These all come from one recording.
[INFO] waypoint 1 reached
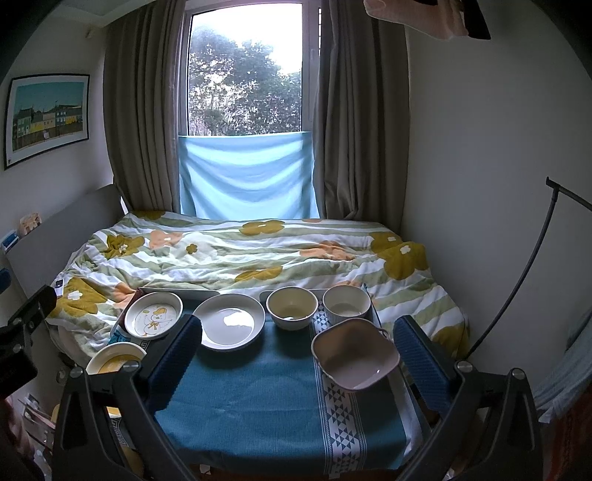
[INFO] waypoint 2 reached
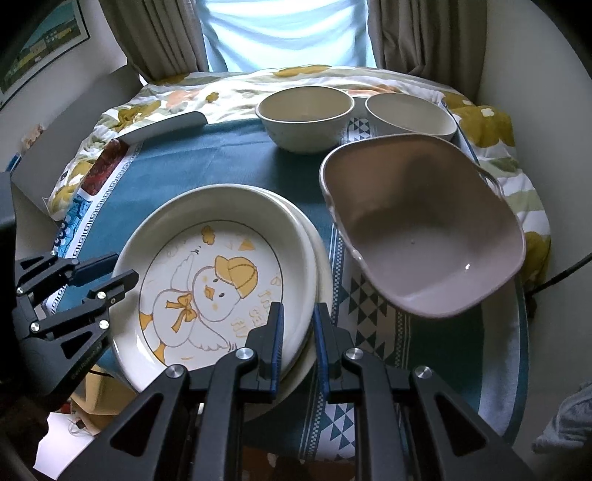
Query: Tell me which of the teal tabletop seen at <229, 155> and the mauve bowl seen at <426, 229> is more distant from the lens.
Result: teal tabletop
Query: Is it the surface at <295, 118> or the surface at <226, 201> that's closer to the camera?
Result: surface at <226, 201>
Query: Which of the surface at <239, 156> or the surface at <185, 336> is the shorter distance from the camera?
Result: surface at <185, 336>
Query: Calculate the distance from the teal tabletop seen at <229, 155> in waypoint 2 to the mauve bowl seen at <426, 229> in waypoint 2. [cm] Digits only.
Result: 25.7
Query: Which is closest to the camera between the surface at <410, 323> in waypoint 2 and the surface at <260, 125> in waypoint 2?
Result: surface at <410, 323> in waypoint 2
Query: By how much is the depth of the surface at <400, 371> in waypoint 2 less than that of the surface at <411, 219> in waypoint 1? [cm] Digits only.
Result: 128.7
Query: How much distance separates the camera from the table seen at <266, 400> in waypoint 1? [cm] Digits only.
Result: 34.8
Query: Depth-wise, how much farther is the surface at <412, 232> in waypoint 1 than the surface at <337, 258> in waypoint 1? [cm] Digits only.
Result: 26.9
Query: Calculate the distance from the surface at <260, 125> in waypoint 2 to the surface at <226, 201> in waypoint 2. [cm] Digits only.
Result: 19.4
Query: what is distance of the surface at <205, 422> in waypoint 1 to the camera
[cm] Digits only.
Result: 29.2
